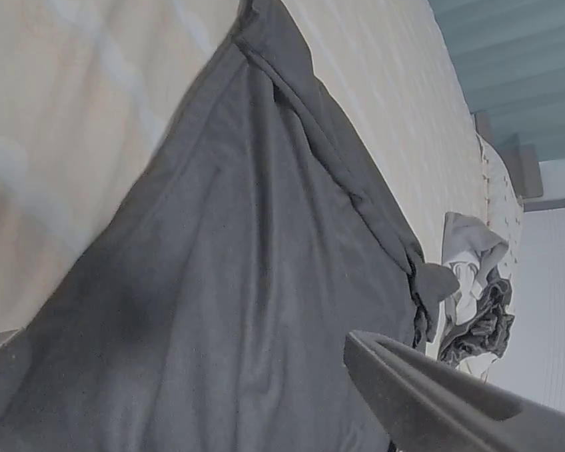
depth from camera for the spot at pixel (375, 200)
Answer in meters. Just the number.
0.383
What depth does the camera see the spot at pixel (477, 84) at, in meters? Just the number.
1.527
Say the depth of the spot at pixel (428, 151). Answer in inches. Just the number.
25.5
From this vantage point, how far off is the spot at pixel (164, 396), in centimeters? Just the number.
17.1
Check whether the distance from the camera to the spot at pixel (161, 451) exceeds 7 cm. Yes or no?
yes
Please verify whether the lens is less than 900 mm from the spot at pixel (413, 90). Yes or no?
yes
